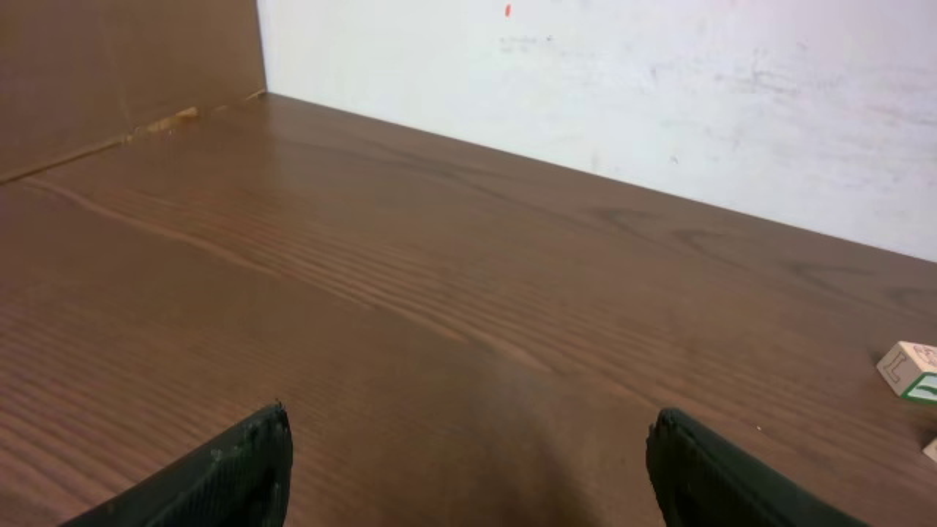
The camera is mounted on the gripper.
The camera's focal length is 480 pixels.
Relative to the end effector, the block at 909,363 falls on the right.
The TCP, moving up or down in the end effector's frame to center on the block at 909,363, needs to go 14 cm down.
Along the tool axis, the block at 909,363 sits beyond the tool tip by 20 cm.
